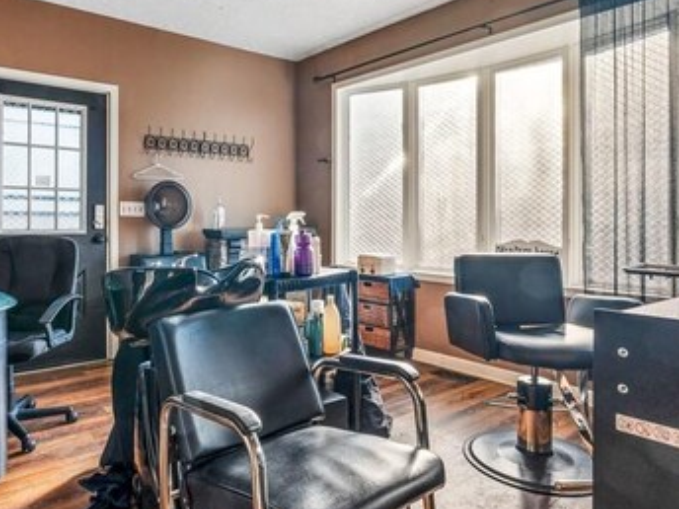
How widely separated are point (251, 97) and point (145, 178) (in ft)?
4.30

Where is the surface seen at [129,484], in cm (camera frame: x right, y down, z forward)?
(-82, 88, 208)

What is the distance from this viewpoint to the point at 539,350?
251 cm

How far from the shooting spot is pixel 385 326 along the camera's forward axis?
13.2 feet

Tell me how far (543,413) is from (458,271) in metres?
0.79

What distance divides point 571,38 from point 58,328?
3.46 m

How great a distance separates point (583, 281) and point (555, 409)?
2.41 feet

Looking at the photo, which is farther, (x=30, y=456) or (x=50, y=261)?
(x=50, y=261)

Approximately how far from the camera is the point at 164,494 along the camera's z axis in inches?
58.4

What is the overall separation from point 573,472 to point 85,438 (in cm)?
223

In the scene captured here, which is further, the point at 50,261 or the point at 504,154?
the point at 504,154

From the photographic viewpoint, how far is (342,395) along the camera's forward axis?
2114mm

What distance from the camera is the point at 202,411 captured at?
51.0 inches

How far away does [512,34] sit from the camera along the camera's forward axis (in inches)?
142

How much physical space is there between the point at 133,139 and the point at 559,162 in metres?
2.99

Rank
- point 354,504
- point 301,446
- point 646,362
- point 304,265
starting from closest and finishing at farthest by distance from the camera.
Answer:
point 646,362 → point 354,504 → point 301,446 → point 304,265

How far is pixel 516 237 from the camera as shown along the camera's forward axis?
393 centimetres

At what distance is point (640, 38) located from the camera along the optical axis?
3.01m

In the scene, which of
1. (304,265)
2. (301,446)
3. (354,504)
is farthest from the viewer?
(304,265)

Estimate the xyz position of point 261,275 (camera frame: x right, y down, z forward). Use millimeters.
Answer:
(-257, 64, 1742)

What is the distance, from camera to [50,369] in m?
3.71

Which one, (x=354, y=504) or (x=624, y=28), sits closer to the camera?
(x=354, y=504)

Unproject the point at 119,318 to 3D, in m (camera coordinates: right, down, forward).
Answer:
(-0.71, 0.21, 1.70)
